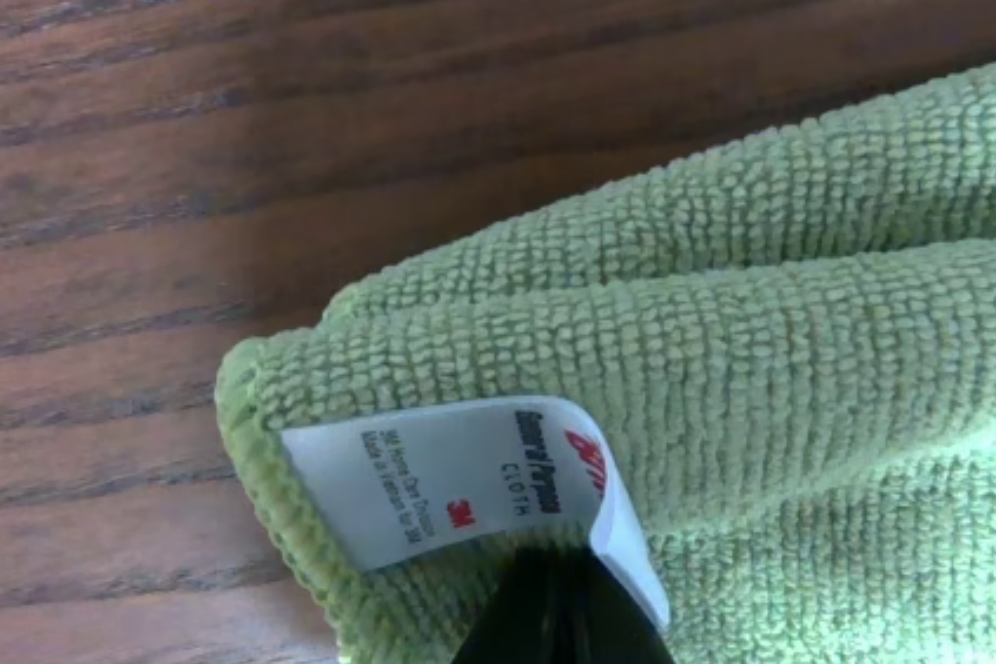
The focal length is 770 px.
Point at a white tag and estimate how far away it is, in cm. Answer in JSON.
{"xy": [432, 476], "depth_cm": 7.8}
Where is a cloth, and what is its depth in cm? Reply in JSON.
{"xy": [919, 328], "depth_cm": 7.4}
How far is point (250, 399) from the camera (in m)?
0.074
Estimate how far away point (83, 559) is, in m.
0.098
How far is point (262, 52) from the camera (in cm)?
8.6
